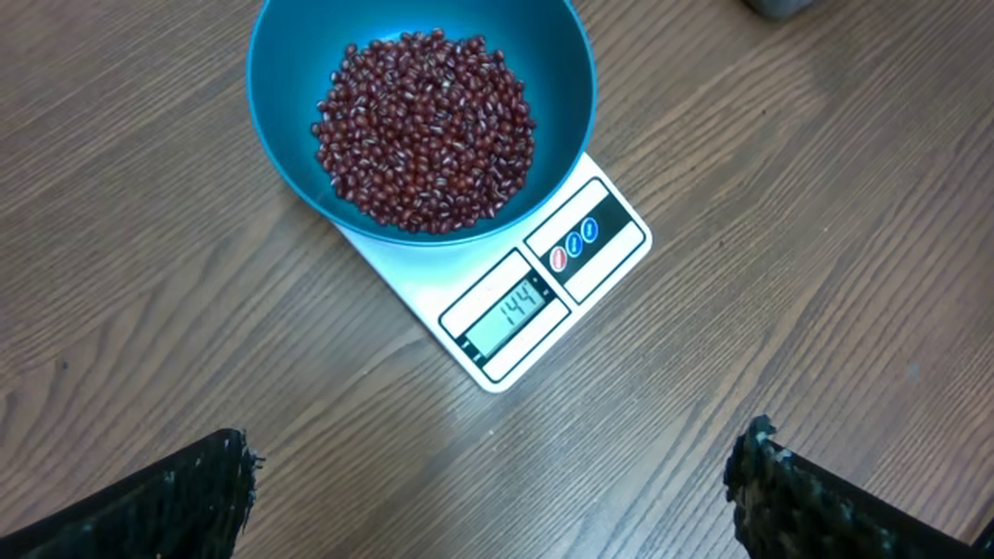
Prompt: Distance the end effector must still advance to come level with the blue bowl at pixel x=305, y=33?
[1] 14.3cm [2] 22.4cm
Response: 2

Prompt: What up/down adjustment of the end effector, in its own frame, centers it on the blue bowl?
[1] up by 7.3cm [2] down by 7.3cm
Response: 1

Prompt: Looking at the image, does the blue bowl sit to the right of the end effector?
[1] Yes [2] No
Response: 2

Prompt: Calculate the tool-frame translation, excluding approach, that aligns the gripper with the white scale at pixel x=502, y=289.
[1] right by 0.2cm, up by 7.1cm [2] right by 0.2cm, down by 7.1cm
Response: 2

